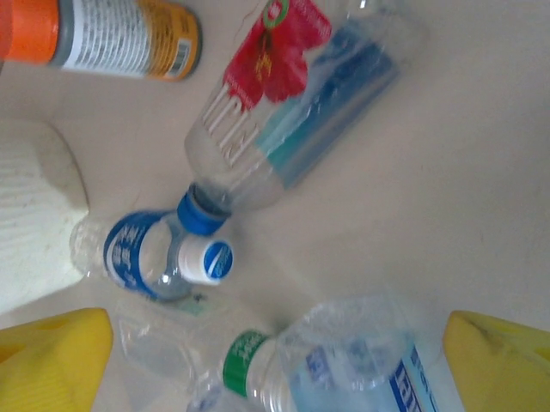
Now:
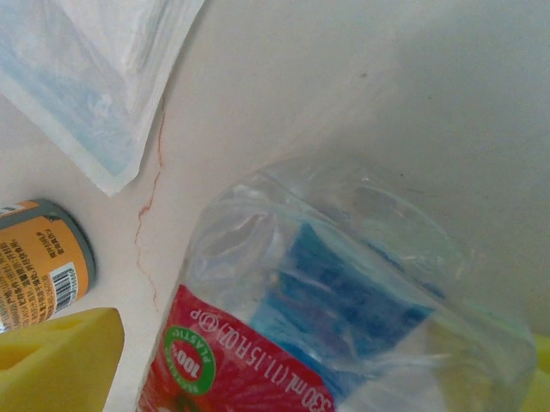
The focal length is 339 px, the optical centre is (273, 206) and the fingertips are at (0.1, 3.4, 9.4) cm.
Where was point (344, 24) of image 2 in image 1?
out of view
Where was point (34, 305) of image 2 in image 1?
[165, 53]
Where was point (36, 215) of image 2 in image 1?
[182, 7]
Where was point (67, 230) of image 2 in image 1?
[194, 23]
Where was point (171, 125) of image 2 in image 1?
out of view
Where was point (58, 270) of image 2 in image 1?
[183, 41]
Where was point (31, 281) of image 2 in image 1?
[169, 37]
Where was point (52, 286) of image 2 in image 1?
[177, 48]
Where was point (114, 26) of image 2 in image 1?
out of view
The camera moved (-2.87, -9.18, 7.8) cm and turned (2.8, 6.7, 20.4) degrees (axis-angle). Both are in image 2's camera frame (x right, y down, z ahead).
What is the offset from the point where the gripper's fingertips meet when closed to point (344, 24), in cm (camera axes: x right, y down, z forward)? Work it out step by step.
Same point in image 1: out of view, so can't triangulate
Estimated depth: about 7.7 cm
Right of the camera = (x - centre x) * depth / focal length = (344 - 273) * 7.7 / 339 = 1.6 cm
Down from the camera = (y - centre y) * depth / focal length = (24 - 206) * 7.7 / 339 = -4.1 cm
From the fingertips = (right, down, depth) - fingertips = (1.6, -4.1, 7.7) - (0.1, 3.4, 9.4) = (1.5, -7.5, -1.7) cm
Would the fingertips close on that exact spot? no
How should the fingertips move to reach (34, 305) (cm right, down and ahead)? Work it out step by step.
Same point in image 1: (165, 53)
Lens distortion: small
With the camera's turn undone = (165, 53) rotated by (-2.8, -6.7, -20.4) degrees = (76, 120)
Parallax in y = 120 - 305 = -185 px
Pixels from centre = 120 - 206 = -86 px
Depth = (focal length * move down - pixels from centre * move ahead) / parallax = (339 * (-9.18) - (-86) * 7.8) / (-185) = (-3112.02 - (-670.8)) / (-185) = -2441.22 / (-185) = 13.2 cm
Right of the camera: about -9.4 cm
Down from the camera: about 4.0 cm
From the fingertips = (right, down, depth) - fingertips = (-9.4, 4.0, 13.2) - (0.1, 3.4, 9.4) = (-9.5, 0.6, 3.8) cm
Would the fingertips close on that exact spot? no
